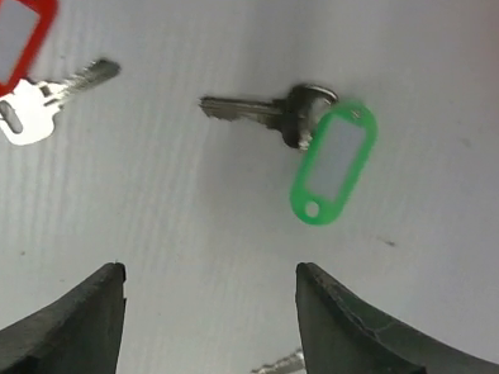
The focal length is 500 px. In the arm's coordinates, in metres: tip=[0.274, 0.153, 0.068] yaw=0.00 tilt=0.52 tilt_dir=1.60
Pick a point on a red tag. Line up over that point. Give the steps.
Red tag: at (20, 12)
Where the gripper would land: (213, 204)
Error right in the image: about -0.069 m
Error up in the image: about 0.074 m
Image right, in the arm's axes = (cos(yaw), sin(yaw)) = (cos(0.00), sin(0.00)) = (1.000, 0.000)
Image up, in the arm's axes = (-sin(yaw), cos(yaw)) = (0.000, 1.000)
Move = error right * image right + error up * image up = -0.069 * (1.000, 0.000) + 0.074 * (0.000, 1.000) = (-0.069, 0.074) m
Target = tip + move = (0.274, 0.153) + (-0.069, 0.074) = (0.205, 0.227) m
Length of the move = sqrt((-0.069)^2 + 0.074^2) = 0.101 m
Lined up already (within 0.02 m)? 0.101 >= 0.02, so no
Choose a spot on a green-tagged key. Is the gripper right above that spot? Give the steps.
Green-tagged key: at (345, 137)
Where the gripper would land: (213, 204)
Error right in the image: about 0.049 m
Error up in the image: about 0.031 m
Image right, in the arm's axes = (cos(yaw), sin(yaw)) = (cos(0.00), sin(0.00)) = (1.000, 0.000)
Image up, in the arm's axes = (-sin(yaw), cos(yaw)) = (0.000, 1.000)
Move = error right * image right + error up * image up = 0.049 * (1.000, 0.000) + 0.031 * (0.000, 1.000) = (0.049, 0.031) m
Target = tip + move = (0.274, 0.153) + (0.049, 0.031) = (0.323, 0.184) m
Length of the move = sqrt(0.049^2 + 0.031^2) = 0.058 m
Lined up (within 0.02 m)? 0.058 >= 0.02, so no
